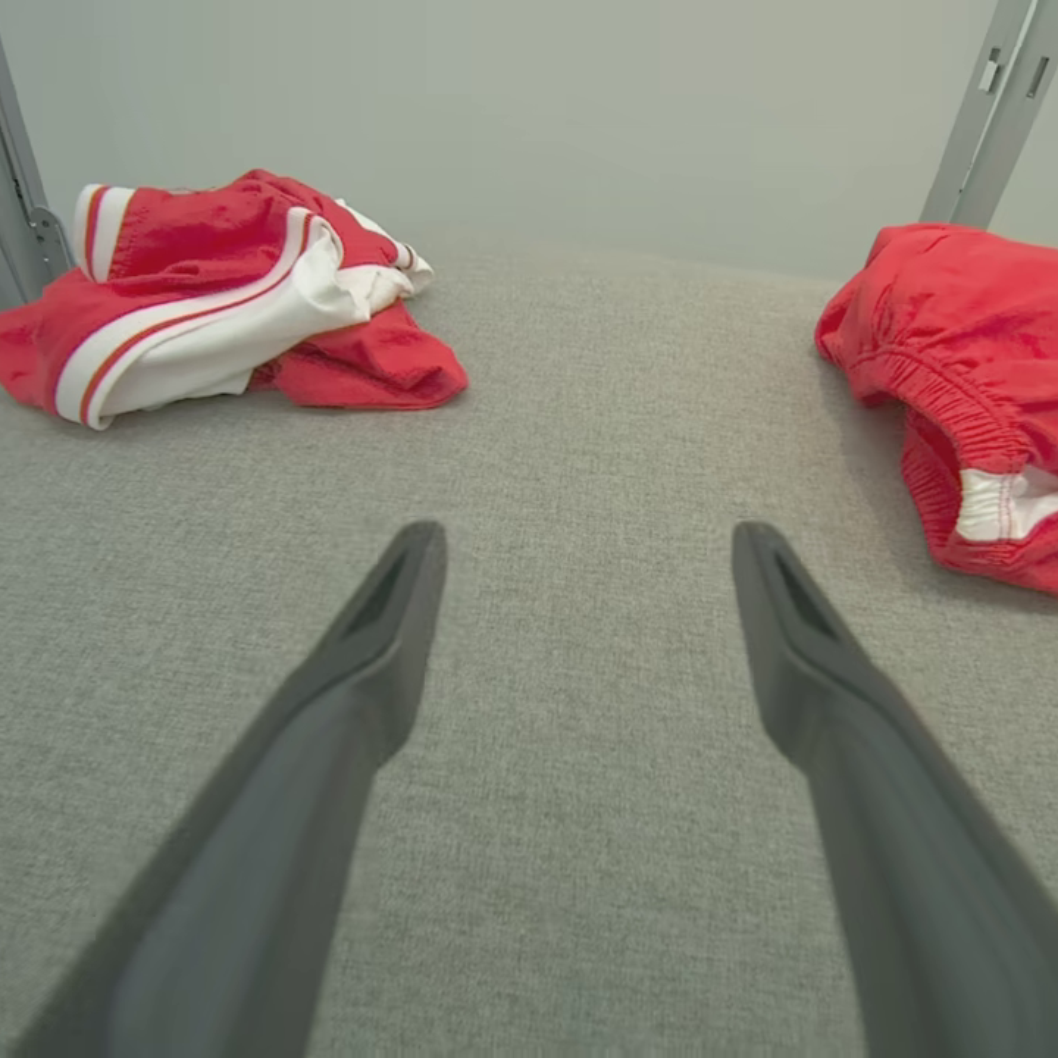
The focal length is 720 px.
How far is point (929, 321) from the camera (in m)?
0.271
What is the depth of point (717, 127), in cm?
71.1
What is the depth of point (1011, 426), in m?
0.226
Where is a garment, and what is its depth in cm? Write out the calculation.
Position in the image: (235, 288)
Endpoints: (211, 190), (224, 392)
Size in the image = √((224 - 211)² + (392 - 190)²) = 202 px
True size ≈ 7.9 cm
Depth = focal length × true size / size in the image = 720 × 7.9 / 202 = 28.2 cm
